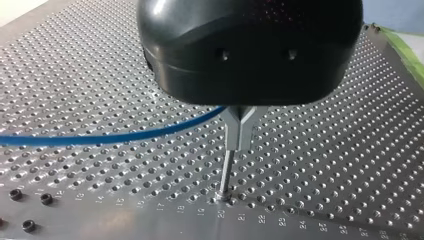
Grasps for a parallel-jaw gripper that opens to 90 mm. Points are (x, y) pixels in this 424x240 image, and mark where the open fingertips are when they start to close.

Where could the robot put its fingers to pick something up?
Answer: [[208, 176], [244, 175]]

